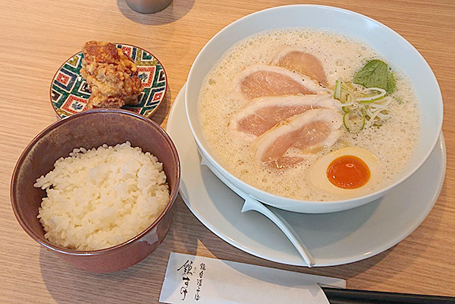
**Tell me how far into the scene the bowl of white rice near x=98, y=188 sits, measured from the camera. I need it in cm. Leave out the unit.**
48.5

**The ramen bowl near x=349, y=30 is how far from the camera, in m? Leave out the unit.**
0.563

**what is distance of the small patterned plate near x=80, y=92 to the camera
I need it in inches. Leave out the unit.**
23.0

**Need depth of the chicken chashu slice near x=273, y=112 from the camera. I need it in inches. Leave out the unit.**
20.1

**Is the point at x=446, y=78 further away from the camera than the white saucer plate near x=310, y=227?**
yes

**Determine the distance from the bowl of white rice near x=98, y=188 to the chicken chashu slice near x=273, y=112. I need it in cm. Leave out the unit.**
15.9

